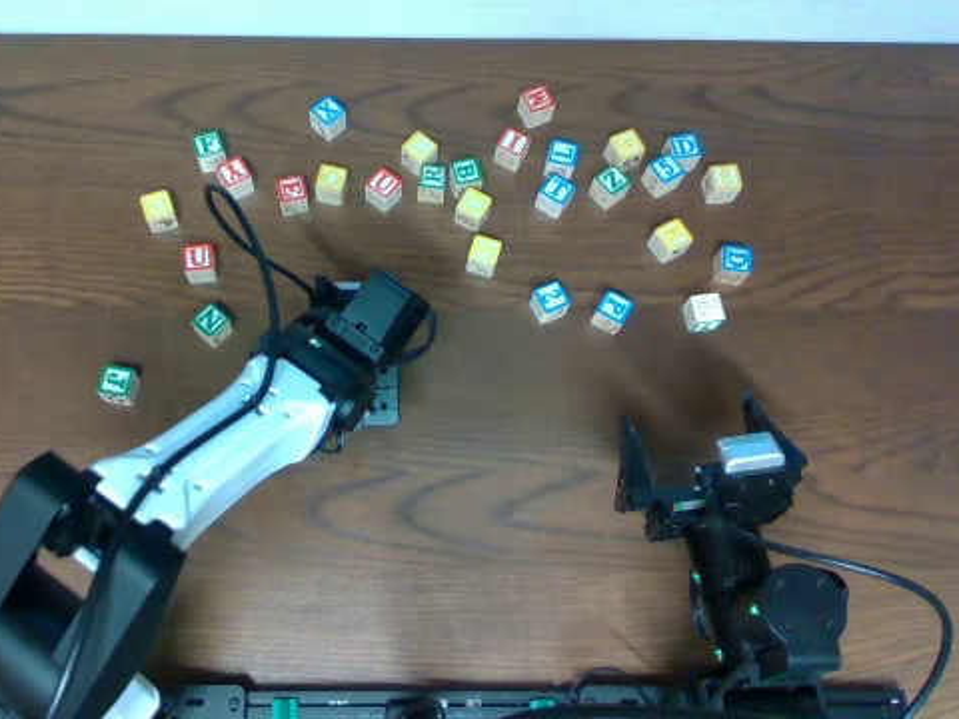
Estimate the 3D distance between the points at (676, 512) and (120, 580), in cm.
43.8
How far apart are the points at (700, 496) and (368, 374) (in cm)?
27.8
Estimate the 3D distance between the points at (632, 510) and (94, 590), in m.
0.452
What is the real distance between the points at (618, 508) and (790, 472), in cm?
13.4
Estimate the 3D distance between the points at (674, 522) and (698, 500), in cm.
2.5
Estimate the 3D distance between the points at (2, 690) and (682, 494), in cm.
49.1
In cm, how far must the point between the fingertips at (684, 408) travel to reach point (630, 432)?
5.7
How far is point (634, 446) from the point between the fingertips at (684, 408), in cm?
6.5
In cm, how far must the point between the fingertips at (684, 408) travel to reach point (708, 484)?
8.4
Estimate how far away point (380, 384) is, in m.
0.796
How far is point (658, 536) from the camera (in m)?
0.735
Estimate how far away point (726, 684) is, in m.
0.649
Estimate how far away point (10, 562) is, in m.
0.445
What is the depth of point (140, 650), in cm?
47.2
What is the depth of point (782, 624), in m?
0.589
